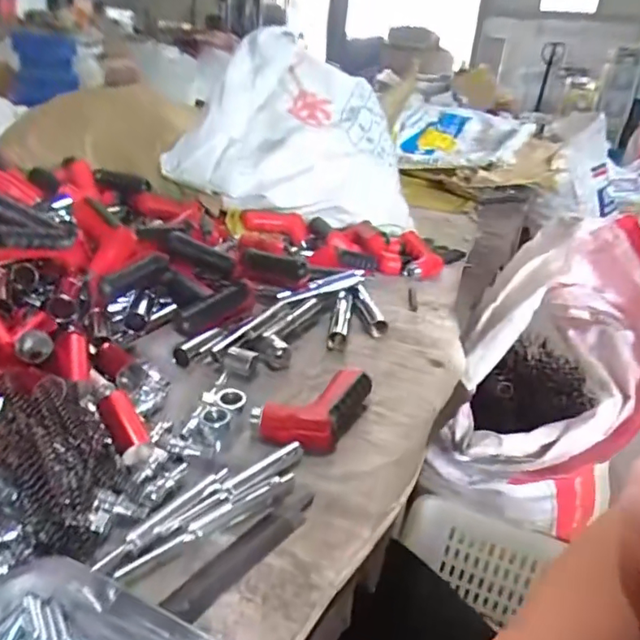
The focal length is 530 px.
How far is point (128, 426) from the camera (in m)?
0.458
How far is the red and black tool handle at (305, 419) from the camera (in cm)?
54.4
